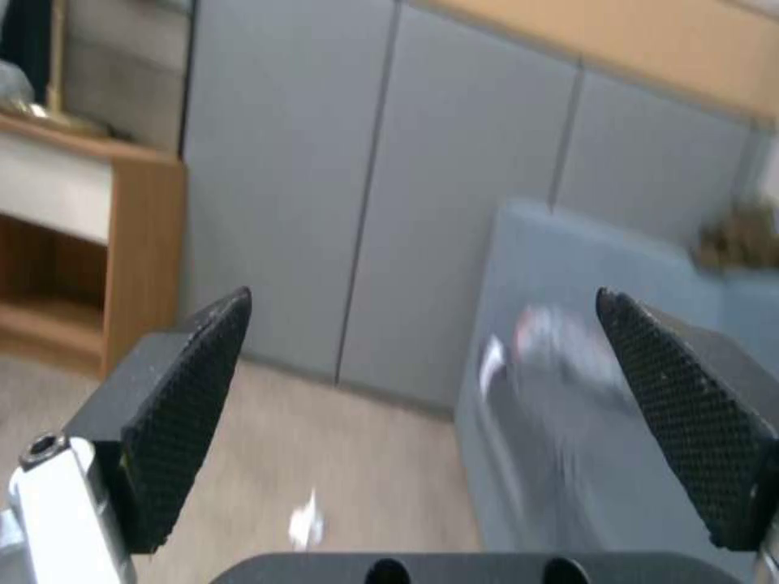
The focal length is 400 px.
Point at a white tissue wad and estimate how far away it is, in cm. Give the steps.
Location: (305, 523)
Opposite edges: (290, 519), (324, 519)
Size in pixels = 324 - 290 = 34 px
Real size ≈ 7.1 cm
Distance = focal length · real size / size in pixels = 400 · 7.1 / 34 = 83.5 cm
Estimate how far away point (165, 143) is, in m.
1.24
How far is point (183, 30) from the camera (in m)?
1.18
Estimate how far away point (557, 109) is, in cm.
124.1
